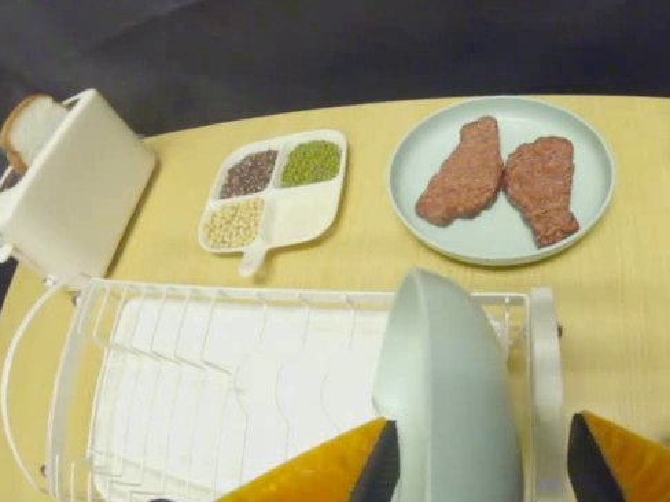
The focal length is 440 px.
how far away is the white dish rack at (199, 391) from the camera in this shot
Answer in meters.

Around 0.375 meters

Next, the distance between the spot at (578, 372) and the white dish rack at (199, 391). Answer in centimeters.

Around 32.3 centimeters

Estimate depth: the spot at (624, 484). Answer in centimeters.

Around 7.8 centimeters

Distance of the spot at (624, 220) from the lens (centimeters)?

Around 33.4 centimeters

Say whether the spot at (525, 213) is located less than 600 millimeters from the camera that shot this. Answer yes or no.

Yes

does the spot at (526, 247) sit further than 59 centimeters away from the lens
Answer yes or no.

No

